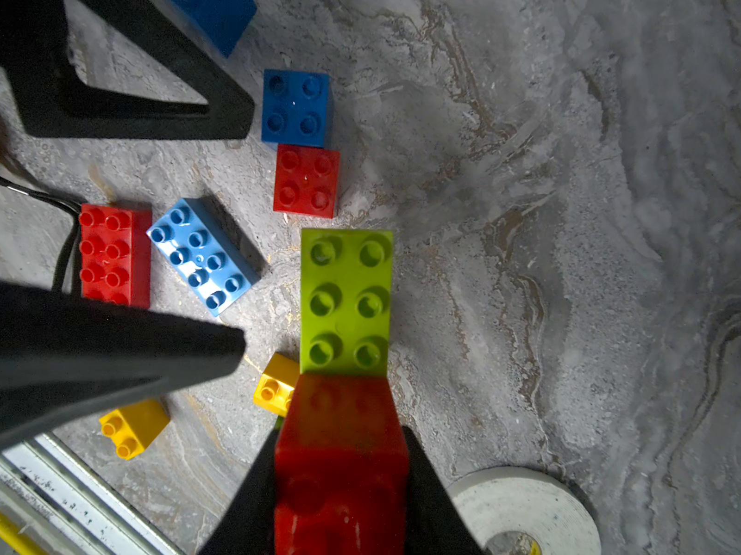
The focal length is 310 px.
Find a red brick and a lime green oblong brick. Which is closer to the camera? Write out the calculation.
Red brick: pixel (340, 461), depth ~ 7.4 cm
Lime green oblong brick: pixel (344, 300), depth ~ 11.0 cm
Compare the depths: 7.4 < 11.0
Answer: red brick
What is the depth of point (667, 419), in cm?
20.9
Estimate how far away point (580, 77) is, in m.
0.177
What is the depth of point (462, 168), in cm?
18.9
